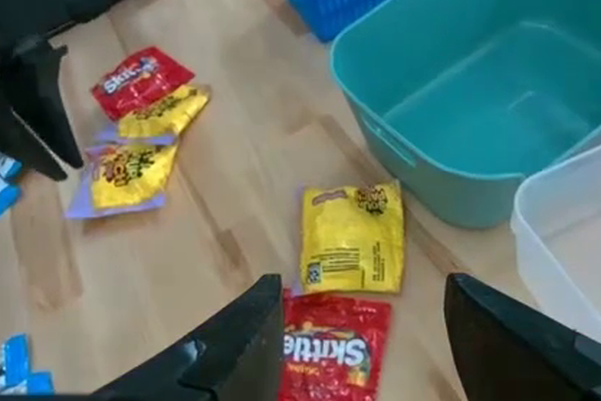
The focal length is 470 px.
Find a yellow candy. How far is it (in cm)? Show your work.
Pixel: (131, 171)
Edges: (92, 178), (169, 172)
Size in the image = √((169 − 92)² + (178 − 172)²) = 77 px
Actual size ≈ 6.2 cm
Depth = focal length × actual size / size in the image = 470 × 6.2 / 77 = 37.8 cm
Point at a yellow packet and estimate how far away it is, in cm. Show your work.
Pixel: (352, 256)
Edges: (302, 237), (403, 237)
Size in the image = 403 − 302 = 101 px
Actual size ≈ 6.3 cm
Depth = focal length × actual size / size in the image = 470 × 6.3 / 101 = 29.3 cm
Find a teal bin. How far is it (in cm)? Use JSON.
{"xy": [496, 69], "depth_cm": 34.4}
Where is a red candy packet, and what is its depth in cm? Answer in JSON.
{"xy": [337, 325], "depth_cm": 27.0}
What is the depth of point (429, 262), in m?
0.29
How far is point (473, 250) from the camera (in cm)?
28.3
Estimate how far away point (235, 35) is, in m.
0.44
